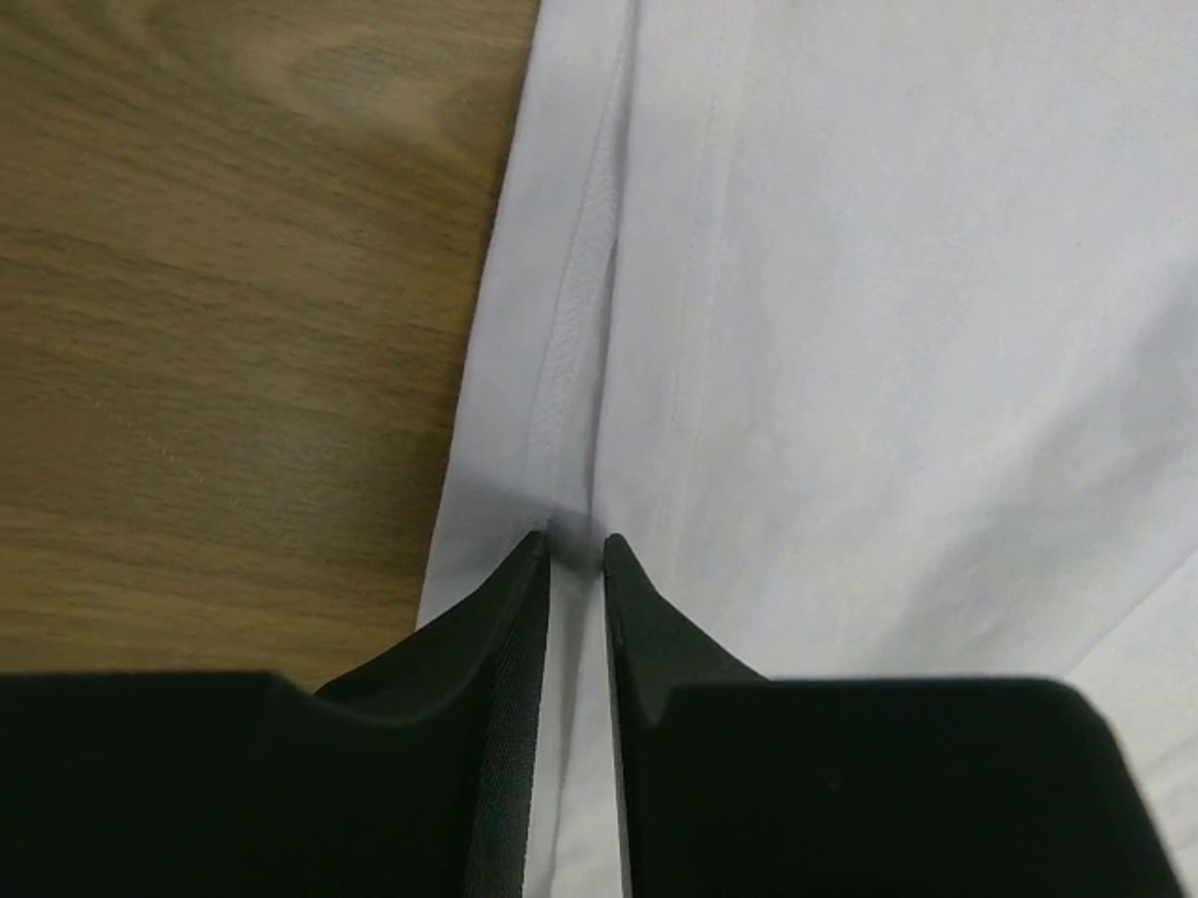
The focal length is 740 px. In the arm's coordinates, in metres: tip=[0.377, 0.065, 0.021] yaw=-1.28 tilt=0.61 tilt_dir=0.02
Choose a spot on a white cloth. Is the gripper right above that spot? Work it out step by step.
White cloth: at (837, 318)
Going straight down, the gripper lands at: (569, 540)
Offset right in the image ≈ 0.055 m
Offset up in the image ≈ 0.045 m
Image right, in the arm's axes = (cos(yaw), sin(yaw)) = (cos(-1.28), sin(-1.28)) = (0.287, -0.958)
Image up, in the arm's axes = (-sin(yaw), cos(yaw)) = (0.958, 0.287)
Move = offset right × image right + offset up × image up = 0.055 × (0.287, -0.958) + 0.045 × (0.958, 0.287) = (0.059, -0.040) m
New position = tip + move = (0.377, 0.065) + (0.059, -0.040) = (0.436, 0.025) m
Length of the move = √(0.059² + (-0.040)²) = 0.071 m
Lined up (within 0.02 m)? 0.071 ≥ 0.02, so no
